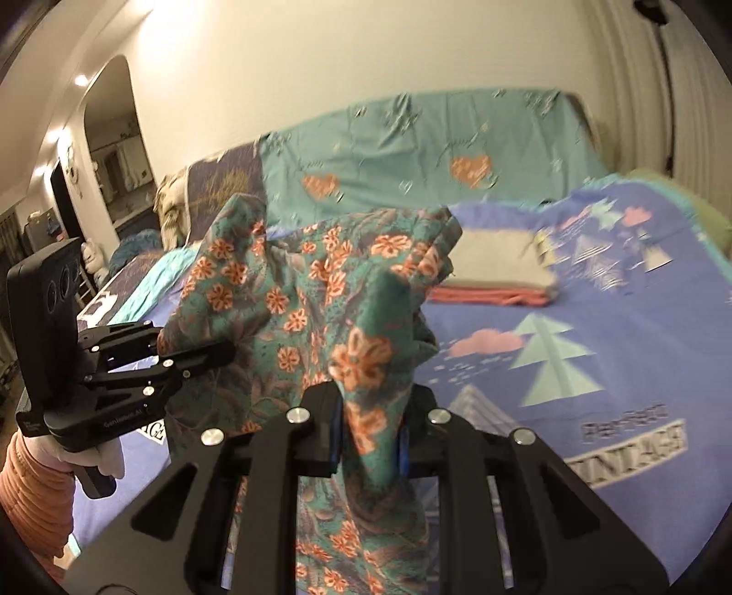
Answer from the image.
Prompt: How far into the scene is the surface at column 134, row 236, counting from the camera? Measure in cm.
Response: 106.7 cm.

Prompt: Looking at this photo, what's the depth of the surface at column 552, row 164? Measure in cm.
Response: 78.2 cm.

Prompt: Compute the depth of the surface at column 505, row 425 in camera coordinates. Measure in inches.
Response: 8.2 in.

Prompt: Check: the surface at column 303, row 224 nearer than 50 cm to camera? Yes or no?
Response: No.

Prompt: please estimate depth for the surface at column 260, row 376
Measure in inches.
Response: 5.9 in.

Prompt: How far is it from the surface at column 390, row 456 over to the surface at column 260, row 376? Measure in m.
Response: 0.102 m.

